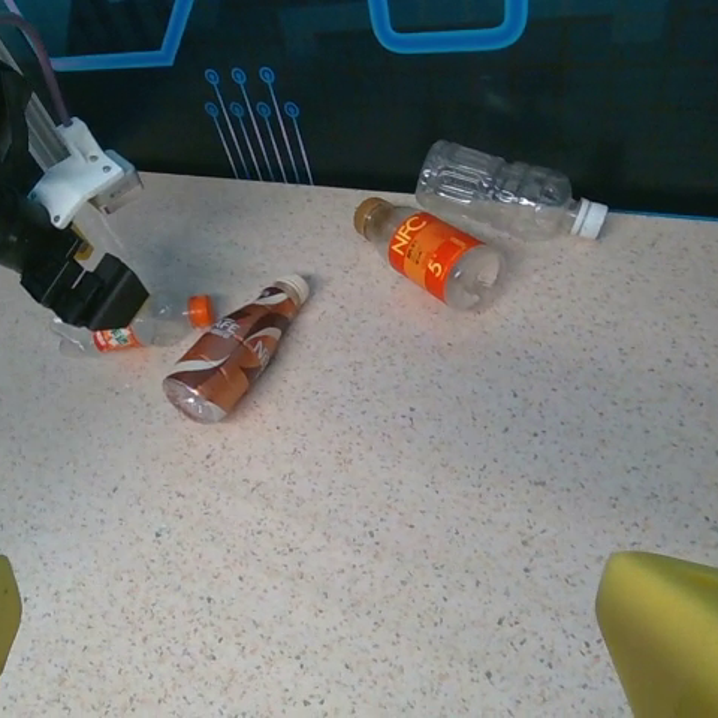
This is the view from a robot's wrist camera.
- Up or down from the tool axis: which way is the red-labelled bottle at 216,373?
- down
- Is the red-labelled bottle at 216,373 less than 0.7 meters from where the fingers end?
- yes
